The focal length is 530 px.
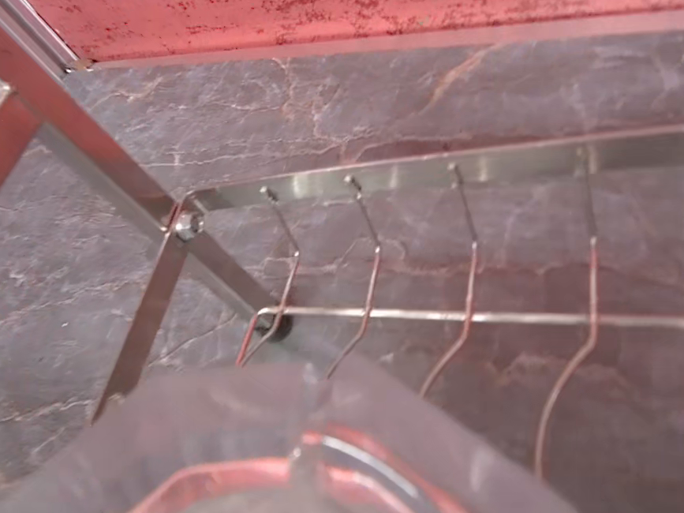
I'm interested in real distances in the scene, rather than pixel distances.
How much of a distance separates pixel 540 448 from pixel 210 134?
0.906ft

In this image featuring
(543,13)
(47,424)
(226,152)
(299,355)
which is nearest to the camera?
(299,355)

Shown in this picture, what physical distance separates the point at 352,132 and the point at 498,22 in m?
0.115

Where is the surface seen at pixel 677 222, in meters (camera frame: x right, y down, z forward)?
(0.125, -0.012, 0.206)

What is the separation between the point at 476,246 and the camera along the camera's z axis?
0.232 m

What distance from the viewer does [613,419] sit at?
182 mm

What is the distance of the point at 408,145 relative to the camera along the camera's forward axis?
28.1cm

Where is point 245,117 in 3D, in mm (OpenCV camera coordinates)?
(-67, -89, 357)

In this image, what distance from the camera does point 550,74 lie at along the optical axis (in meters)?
0.266

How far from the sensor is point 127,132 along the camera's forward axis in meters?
0.414

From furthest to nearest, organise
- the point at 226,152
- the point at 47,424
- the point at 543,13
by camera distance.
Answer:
the point at 226,152 → the point at 543,13 → the point at 47,424

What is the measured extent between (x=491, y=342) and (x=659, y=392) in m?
0.056

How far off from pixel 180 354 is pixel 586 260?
194mm

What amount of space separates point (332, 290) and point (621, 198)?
12.7 centimetres

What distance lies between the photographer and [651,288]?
0.198 meters

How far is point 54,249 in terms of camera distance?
0.371 metres

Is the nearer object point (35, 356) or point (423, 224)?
point (423, 224)

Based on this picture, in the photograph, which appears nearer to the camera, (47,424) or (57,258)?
(47,424)

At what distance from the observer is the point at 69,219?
384 mm

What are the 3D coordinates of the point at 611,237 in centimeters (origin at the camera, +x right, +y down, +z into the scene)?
(10.4, -0.8, 21.3)

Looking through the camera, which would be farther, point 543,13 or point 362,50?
point 362,50

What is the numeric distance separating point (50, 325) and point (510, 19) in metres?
0.335

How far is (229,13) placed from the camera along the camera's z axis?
0.415m
